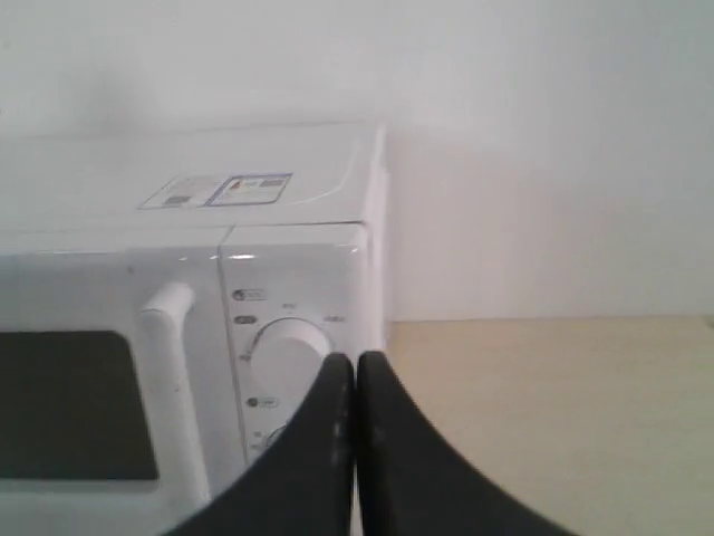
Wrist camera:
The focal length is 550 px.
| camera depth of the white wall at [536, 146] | 0.584 m |
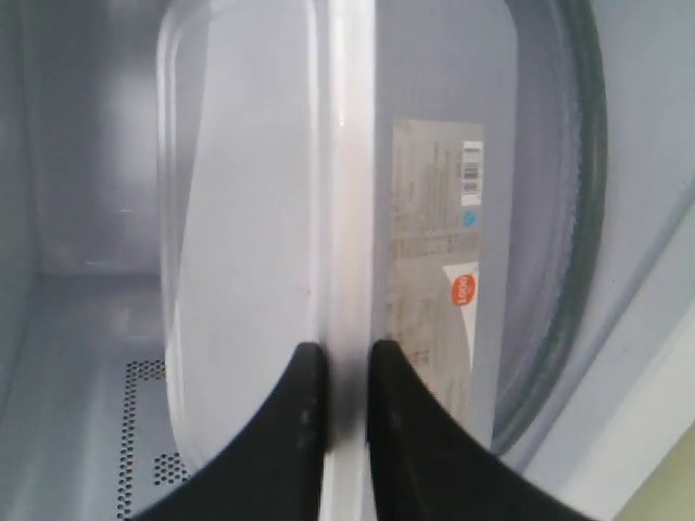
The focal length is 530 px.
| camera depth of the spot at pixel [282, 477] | 0.069 m |
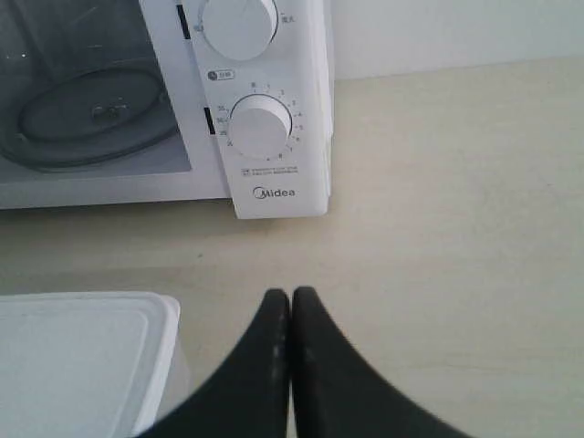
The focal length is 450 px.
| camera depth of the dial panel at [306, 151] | 0.345 m |
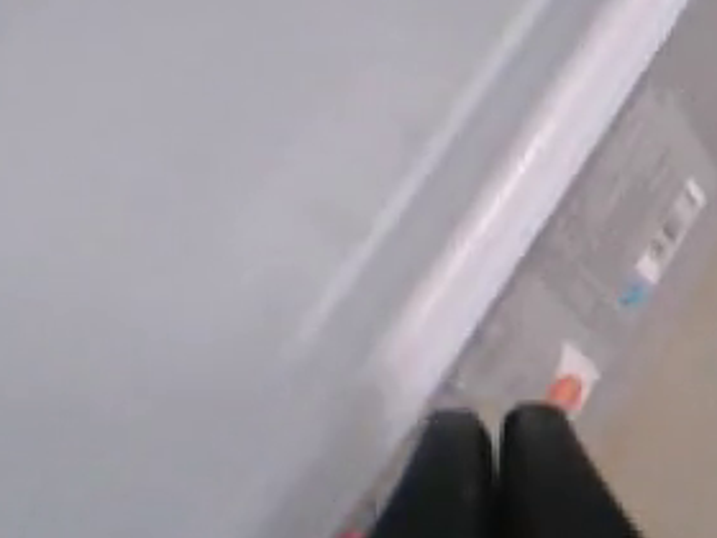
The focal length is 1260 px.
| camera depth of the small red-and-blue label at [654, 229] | 0.180 m |
